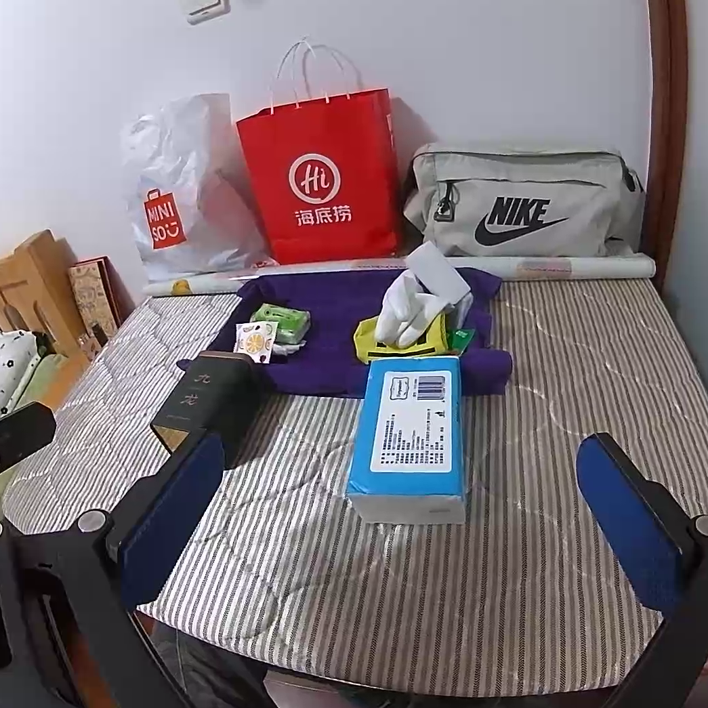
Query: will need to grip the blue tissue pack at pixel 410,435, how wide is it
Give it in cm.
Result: 9.0 cm
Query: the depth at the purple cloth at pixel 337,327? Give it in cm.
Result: 56.1 cm
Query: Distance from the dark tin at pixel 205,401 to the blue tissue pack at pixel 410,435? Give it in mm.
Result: 215 mm
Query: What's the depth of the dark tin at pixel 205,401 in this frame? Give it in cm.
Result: 38.9 cm
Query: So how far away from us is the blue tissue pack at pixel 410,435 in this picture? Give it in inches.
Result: 13.2 in
